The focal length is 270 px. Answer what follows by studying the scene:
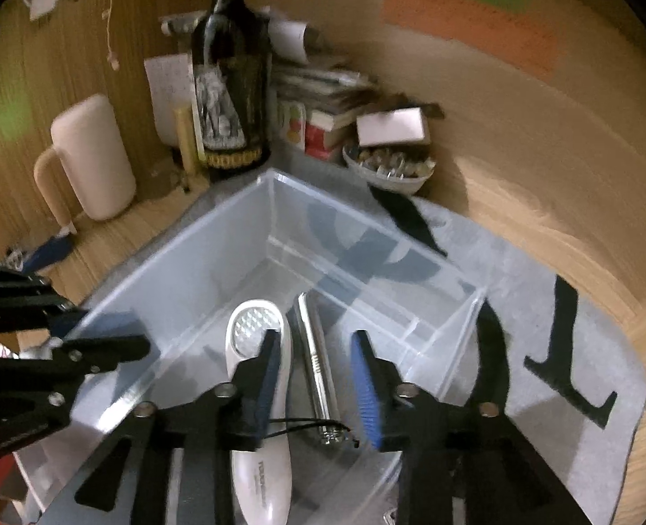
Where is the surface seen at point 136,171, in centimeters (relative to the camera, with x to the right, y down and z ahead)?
(-27.7, -14.0, 32.7)

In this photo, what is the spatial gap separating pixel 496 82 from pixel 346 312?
0.975 feet

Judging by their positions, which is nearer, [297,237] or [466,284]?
[466,284]

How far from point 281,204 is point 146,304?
0.12 meters

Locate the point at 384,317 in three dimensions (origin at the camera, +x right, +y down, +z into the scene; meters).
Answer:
(0.047, 0.041, 0.200)

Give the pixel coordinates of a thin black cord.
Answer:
(302, 424)

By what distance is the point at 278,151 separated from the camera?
28.9cm

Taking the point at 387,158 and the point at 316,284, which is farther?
the point at 387,158

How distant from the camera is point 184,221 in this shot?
0.25 meters

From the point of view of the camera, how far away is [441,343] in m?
0.15

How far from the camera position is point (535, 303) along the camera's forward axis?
0.729 ft

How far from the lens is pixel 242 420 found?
0.216ft

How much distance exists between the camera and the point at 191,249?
0.15 meters

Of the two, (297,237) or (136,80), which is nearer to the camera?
(297,237)

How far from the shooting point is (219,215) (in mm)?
160

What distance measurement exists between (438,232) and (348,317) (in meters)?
0.14

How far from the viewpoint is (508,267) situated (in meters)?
0.25

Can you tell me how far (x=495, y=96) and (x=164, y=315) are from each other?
1.240 ft
